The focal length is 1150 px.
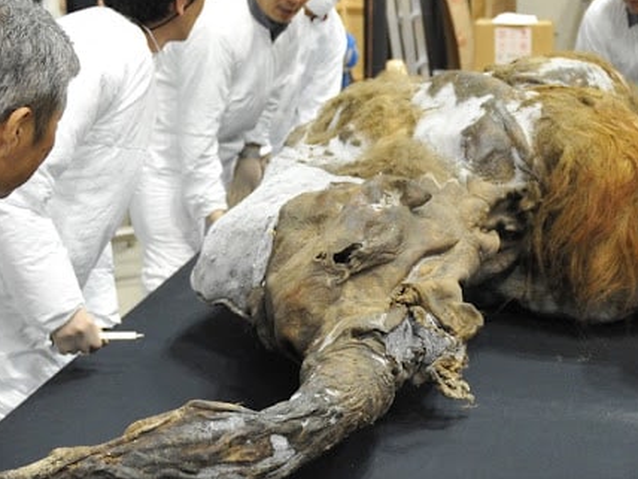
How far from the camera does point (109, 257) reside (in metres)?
2.65

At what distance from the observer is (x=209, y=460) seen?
1.32 meters

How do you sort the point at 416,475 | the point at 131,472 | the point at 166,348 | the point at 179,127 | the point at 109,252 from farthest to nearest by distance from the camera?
the point at 179,127 > the point at 109,252 > the point at 166,348 > the point at 416,475 > the point at 131,472

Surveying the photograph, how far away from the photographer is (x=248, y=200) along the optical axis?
7.03 ft

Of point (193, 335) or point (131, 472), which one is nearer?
point (131, 472)

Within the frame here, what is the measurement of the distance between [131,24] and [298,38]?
4.50 ft

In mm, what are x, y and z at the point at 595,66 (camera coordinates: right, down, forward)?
(632, -396, 2608)

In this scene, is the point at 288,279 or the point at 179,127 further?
the point at 179,127

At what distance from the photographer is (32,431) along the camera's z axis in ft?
5.63

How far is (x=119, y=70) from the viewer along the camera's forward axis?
217cm

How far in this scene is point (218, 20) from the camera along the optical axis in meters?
3.19

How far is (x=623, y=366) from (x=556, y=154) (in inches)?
16.9

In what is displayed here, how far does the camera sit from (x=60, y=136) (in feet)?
6.83

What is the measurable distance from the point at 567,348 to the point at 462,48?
16.0 ft

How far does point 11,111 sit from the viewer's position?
1.36m

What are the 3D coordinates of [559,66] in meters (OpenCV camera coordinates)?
(0.54, -0.39, 2.56)

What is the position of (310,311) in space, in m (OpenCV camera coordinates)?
(-0.01, 0.11, 1.73)

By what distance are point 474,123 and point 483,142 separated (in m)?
0.06

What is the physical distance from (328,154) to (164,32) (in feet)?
1.37

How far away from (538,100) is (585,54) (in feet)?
1.48

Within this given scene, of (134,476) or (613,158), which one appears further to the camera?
(613,158)

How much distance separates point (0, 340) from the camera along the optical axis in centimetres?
225

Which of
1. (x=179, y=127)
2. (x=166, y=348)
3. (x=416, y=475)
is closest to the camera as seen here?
(x=416, y=475)
